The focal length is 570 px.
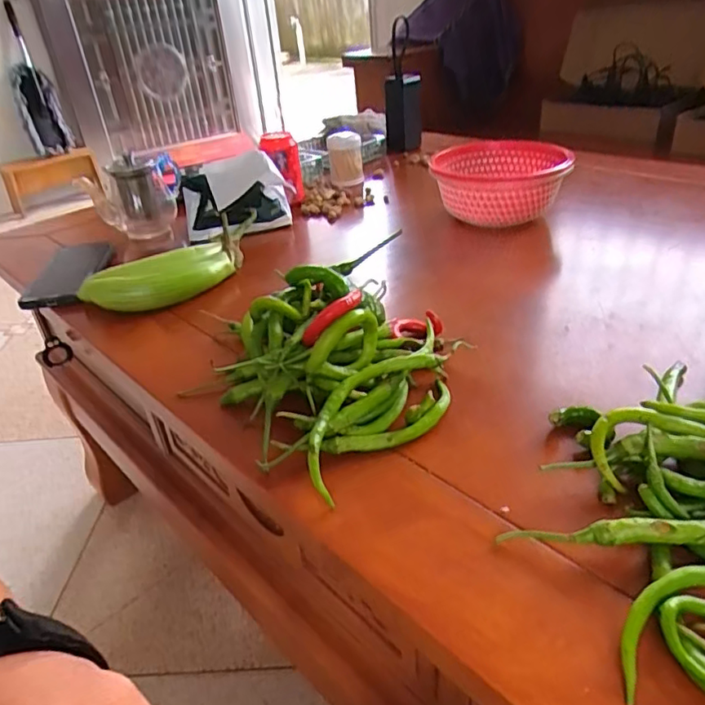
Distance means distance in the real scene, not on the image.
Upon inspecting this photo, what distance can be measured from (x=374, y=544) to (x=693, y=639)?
16.4 cm

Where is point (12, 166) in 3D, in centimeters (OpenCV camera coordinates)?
(-142.4, -77.8, 239.8)

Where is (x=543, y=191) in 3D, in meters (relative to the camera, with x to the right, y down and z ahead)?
(0.236, -0.199, 0.707)

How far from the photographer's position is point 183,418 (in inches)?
18.86

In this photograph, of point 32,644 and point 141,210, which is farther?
point 141,210

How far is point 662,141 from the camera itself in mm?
1517

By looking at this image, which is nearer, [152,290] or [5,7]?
[152,290]

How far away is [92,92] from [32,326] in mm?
1217

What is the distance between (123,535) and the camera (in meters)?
1.069

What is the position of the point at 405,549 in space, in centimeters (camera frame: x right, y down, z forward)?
(3.1, 11.5, 33.5)

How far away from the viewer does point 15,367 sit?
5.085ft

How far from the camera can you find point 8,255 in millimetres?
854

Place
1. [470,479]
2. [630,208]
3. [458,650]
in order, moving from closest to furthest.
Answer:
1. [458,650]
2. [470,479]
3. [630,208]

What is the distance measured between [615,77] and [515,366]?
1.585m

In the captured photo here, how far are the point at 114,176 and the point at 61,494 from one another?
0.715m

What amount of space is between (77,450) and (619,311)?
1.134 m

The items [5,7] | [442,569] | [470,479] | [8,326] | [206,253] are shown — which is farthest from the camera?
[5,7]

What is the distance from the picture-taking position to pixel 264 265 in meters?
0.765

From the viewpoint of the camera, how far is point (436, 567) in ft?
1.059

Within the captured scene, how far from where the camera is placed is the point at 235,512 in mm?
576

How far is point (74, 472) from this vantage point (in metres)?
1.187

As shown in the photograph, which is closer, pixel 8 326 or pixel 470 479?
pixel 470 479

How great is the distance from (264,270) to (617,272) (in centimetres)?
43.1
